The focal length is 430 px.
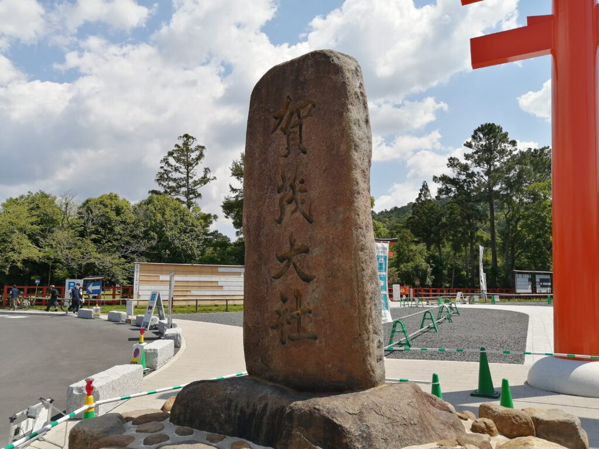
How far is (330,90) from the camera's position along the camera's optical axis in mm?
4234

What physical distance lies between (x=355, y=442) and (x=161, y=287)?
19.7m

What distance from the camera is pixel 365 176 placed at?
4172mm

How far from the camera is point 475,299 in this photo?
34.4 metres

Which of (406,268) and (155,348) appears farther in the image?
(406,268)

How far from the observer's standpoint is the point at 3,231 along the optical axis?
90.9ft

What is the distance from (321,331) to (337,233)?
908 millimetres

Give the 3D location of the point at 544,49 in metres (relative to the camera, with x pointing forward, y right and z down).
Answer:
(7.18, 4.06, -2.89)

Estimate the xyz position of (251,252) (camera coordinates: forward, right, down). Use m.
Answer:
(4.57, -0.51, 0.30)

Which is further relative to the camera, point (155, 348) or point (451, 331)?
point (451, 331)

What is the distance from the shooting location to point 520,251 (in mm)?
43406

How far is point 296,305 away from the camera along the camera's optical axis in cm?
414

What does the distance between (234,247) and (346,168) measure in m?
31.7

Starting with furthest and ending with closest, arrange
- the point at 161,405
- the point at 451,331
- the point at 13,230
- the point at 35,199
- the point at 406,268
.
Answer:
the point at 406,268, the point at 35,199, the point at 13,230, the point at 451,331, the point at 161,405

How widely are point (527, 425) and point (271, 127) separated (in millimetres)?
3892

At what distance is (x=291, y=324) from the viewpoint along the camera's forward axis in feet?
13.6

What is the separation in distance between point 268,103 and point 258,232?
141 centimetres

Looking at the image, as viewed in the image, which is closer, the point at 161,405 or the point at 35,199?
the point at 161,405

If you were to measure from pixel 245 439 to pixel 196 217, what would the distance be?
35.4 m

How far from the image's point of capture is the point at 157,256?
107 feet

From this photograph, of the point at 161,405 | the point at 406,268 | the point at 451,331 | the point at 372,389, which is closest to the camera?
the point at 372,389

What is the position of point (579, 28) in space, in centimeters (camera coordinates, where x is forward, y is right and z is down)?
(676, 437, -306)

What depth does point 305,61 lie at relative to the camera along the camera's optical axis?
4453 mm
